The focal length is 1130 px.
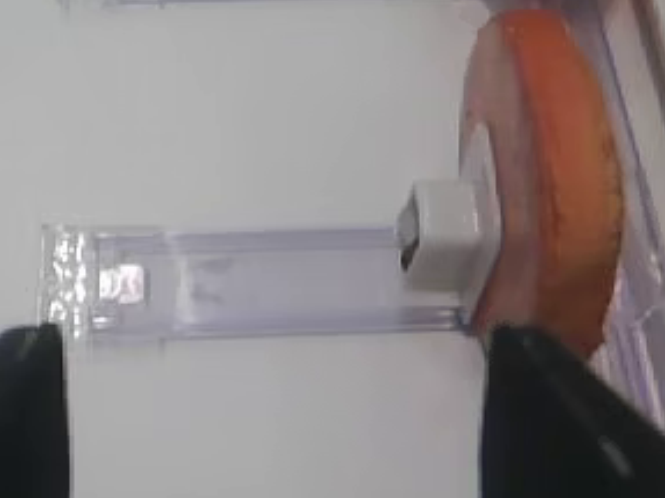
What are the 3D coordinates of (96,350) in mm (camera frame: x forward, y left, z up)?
(331, 68, -29)

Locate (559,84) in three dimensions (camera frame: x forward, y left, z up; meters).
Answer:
(0.266, -0.053, 0.038)

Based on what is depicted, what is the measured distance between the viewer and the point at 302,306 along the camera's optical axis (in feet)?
1.117

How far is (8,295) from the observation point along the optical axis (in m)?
0.336

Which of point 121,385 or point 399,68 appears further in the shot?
point 399,68

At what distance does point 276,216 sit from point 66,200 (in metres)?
0.066

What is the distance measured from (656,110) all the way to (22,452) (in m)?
0.314

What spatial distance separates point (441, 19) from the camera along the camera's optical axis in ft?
1.286

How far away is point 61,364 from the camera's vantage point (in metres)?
0.119

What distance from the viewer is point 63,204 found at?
351 mm

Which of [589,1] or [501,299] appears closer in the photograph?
[501,299]

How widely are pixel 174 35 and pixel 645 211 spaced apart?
0.164 metres

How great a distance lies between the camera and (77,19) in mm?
382

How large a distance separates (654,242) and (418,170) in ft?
0.244

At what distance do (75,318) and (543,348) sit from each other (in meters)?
0.241

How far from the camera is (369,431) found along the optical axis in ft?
1.071

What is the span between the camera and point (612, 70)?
385 millimetres

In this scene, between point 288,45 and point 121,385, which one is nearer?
point 121,385

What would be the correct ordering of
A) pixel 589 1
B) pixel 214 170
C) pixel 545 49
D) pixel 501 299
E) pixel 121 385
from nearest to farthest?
pixel 545 49 → pixel 501 299 → pixel 121 385 → pixel 214 170 → pixel 589 1

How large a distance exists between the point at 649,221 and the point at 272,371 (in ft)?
0.414

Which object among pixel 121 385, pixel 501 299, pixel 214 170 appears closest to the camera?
pixel 501 299

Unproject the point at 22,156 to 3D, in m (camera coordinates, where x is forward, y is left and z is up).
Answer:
(0.357, 0.099, 0.029)

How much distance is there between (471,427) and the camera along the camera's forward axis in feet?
1.078
